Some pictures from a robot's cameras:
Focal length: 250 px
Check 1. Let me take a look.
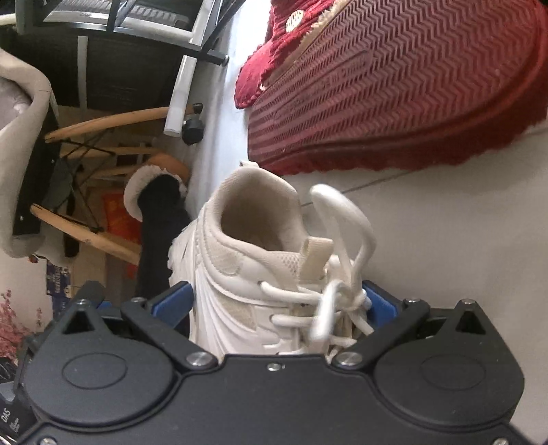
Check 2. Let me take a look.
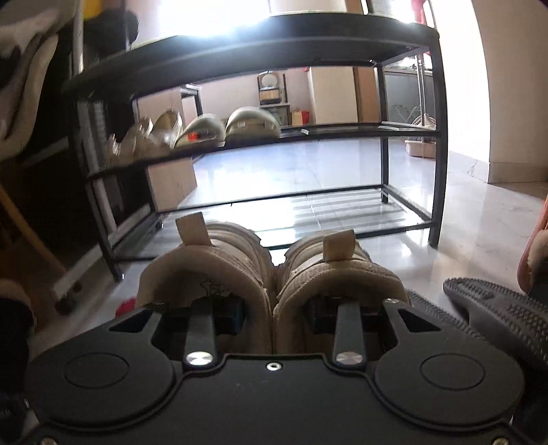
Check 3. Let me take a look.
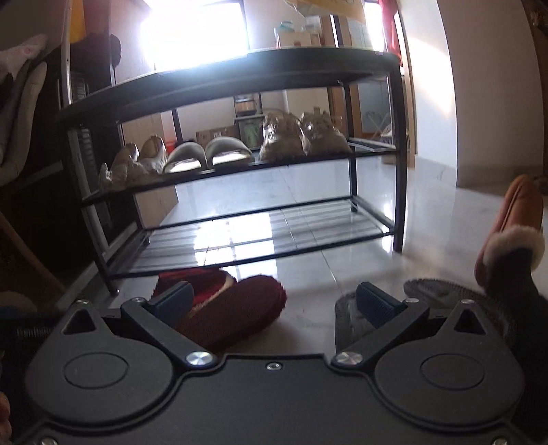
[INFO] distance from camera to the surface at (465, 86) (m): 0.808
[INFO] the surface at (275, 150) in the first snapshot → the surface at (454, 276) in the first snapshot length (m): 0.163
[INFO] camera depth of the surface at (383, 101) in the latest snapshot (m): 2.484
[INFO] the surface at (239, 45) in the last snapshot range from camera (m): 2.616
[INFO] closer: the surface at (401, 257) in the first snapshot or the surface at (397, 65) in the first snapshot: surface at (397, 65) in the first snapshot
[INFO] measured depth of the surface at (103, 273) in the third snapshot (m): 0.534
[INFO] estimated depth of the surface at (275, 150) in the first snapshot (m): 0.206
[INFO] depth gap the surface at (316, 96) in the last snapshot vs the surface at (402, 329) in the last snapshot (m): 2.447
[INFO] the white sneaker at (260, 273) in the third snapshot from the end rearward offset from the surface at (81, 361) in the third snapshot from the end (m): 0.063
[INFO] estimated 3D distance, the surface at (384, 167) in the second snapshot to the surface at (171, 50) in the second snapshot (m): 0.661
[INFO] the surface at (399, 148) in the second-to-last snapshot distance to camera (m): 1.669
